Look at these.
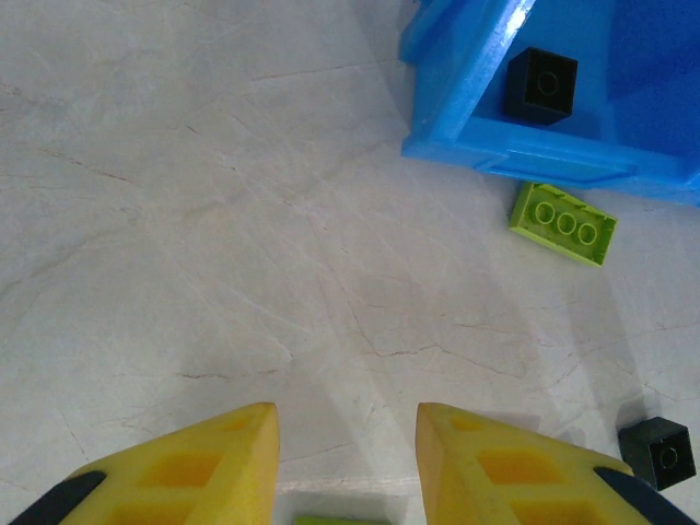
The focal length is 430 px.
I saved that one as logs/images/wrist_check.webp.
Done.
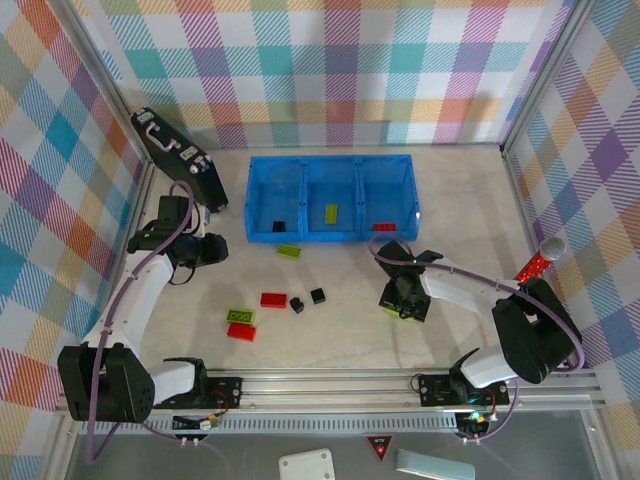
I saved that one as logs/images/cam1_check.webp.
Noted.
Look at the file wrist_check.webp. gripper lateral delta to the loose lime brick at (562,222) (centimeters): 13.1 to the right
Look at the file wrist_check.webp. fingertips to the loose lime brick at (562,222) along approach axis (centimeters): 17.3
